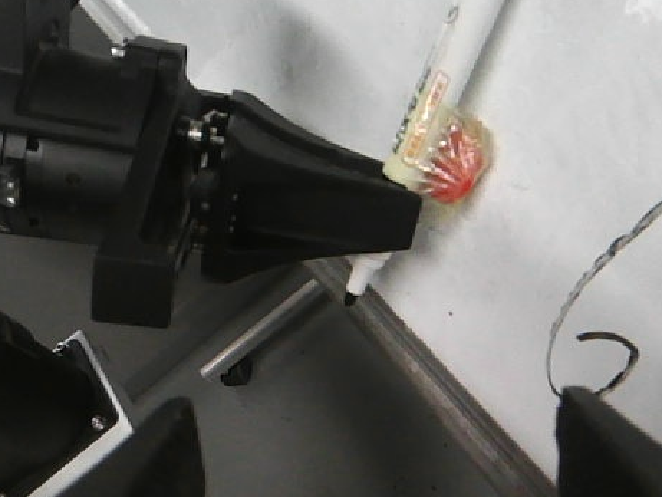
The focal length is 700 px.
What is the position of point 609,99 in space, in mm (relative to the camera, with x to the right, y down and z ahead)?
(83, -44, 205)

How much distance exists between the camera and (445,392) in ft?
0.90

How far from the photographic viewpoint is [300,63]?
340 millimetres

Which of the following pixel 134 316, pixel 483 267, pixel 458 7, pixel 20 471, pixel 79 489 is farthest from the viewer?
pixel 20 471

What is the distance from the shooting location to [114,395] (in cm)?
46.5

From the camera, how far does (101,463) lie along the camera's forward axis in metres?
0.09

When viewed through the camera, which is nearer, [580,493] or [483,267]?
[580,493]

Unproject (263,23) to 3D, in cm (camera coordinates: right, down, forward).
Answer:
(-3.4, -11.5, 36.4)

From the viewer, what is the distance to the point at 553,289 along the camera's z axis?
228 mm

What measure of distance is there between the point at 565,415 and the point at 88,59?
0.587 feet

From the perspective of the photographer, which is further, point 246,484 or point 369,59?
point 246,484

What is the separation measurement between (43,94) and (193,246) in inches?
2.46

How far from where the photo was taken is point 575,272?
22.1 cm

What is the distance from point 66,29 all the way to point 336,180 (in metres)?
0.10

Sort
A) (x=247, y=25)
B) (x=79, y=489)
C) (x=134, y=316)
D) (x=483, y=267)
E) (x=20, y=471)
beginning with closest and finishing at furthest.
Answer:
1. (x=79, y=489)
2. (x=134, y=316)
3. (x=483, y=267)
4. (x=247, y=25)
5. (x=20, y=471)

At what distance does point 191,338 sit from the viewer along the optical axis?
150.8cm

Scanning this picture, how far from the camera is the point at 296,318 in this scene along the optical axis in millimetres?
1454

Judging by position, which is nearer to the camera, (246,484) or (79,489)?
(79,489)

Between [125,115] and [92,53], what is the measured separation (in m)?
0.03

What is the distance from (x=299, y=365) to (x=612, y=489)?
1.33 meters

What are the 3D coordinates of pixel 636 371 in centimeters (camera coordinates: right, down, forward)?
(9.2, 3.7, 20.7)

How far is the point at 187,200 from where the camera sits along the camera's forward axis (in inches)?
8.76

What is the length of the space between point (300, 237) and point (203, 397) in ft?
4.33
